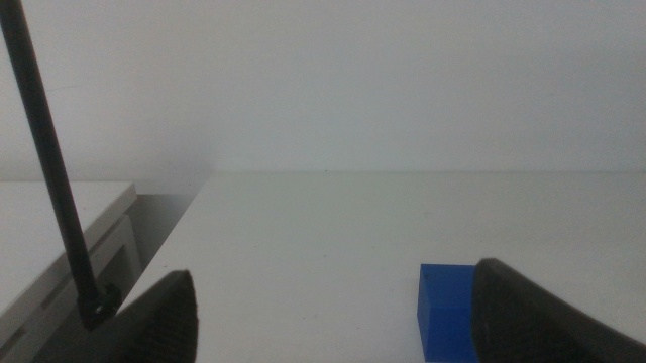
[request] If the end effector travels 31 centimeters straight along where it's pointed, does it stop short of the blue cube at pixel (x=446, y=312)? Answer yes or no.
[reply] No
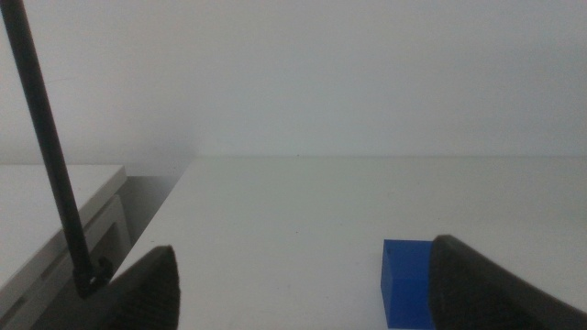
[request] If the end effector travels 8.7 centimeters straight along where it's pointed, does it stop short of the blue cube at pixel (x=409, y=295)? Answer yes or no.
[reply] Yes
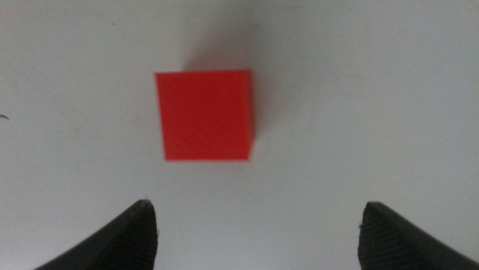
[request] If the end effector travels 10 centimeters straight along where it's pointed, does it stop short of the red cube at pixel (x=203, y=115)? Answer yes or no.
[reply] No
